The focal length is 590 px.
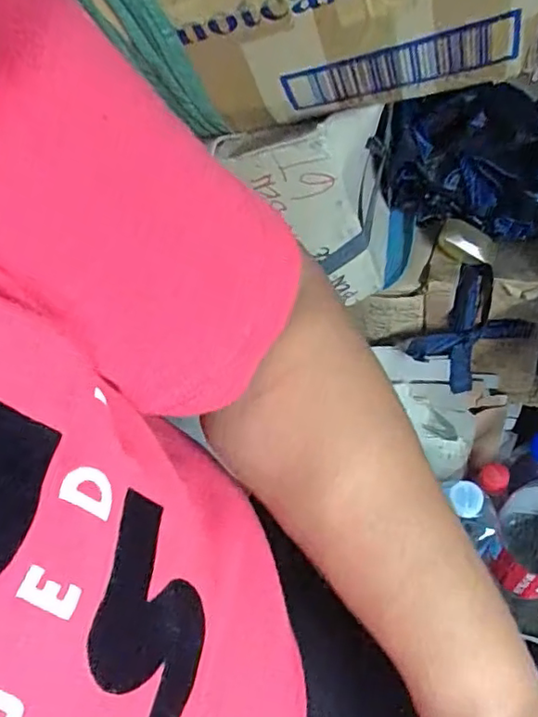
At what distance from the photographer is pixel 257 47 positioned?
1.303 feet

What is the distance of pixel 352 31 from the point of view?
0.387m

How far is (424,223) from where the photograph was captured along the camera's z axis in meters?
0.567

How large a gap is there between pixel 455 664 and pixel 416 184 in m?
0.428

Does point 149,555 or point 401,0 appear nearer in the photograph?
point 149,555

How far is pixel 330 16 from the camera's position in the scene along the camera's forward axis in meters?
0.379

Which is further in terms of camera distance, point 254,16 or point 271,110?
point 271,110

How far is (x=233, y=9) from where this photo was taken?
375 millimetres

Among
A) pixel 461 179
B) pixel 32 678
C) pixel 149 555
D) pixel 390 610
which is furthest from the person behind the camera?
pixel 461 179

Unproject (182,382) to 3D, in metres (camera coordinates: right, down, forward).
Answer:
(-0.032, 0.010, 0.233)

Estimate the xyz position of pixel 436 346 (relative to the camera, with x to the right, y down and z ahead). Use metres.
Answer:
(0.157, -0.010, 0.541)

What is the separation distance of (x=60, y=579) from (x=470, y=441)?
545mm

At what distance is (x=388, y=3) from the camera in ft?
1.212

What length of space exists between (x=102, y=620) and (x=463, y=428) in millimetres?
525

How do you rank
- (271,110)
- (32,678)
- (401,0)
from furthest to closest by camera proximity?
(271,110), (401,0), (32,678)

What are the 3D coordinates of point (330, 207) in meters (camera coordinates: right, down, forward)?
(0.049, -0.114, 0.459)

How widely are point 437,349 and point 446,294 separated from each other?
2.20 inches

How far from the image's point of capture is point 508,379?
587 millimetres

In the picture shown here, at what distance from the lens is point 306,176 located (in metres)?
0.439

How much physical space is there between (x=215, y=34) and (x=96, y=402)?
0.315m

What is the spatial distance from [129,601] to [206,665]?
0.048m

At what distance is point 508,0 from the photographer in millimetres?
363

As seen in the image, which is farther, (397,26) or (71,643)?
(397,26)
